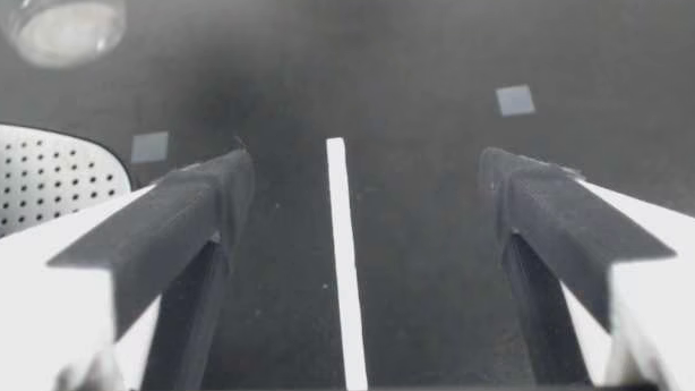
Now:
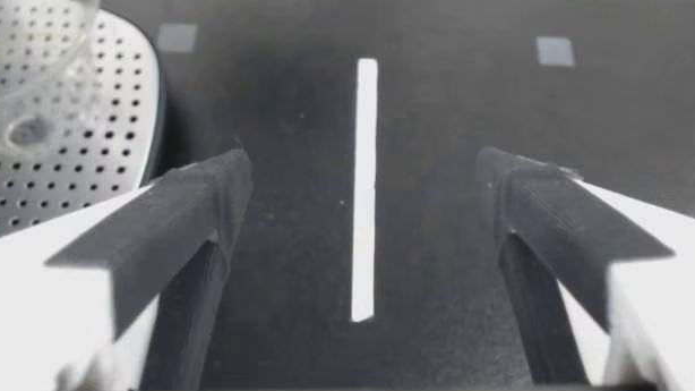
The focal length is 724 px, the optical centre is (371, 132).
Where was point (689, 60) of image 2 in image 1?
[648, 87]
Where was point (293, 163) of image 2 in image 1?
[274, 254]
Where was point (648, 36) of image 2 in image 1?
[603, 70]
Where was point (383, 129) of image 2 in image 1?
[356, 206]
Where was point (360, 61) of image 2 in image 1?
[327, 142]
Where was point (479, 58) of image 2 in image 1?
[441, 119]
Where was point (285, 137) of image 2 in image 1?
[263, 229]
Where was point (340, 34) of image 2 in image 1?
[304, 118]
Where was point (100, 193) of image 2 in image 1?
hidden
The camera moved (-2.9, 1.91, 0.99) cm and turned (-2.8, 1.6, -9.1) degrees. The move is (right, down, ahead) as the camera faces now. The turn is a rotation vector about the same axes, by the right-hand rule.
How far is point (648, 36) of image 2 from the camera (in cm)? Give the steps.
In image 1: (603, 70)
Lens distortion: small
Without the rotation = (603, 70) rotated by (2.8, -1.6, 9.1) degrees = (592, 71)
Disparity in x = 592 - 648 = -56 px
Pixels from centre = 592 - 371 = 221 px
Depth = (focal length × move right - pixels from centre × move ahead) / disparity = (724 × (-2.9) - 221 × 0.99) / (-56) = (-2099.6 - 218.79) / (-56) = -2318.39 / (-56) = 41.4 cm
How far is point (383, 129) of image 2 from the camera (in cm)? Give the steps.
In image 1: (356, 206)
Lens distortion: small
Without the rotation = (356, 206) rotated by (2.8, -1.6, 9.1) degrees = (327, 166)
Disparity in x = 327 - 383 = -56 px
Pixels from centre = 327 - 371 = -44 px
Depth = (focal length × move right - pixels from centre × move ahead) / disparity = (724 × (-2.9) - (-44) × 0.99) / (-56) = (-2099.6 - (-43.56)) / (-56) = -2056.04 / (-56) = 36.7 cm
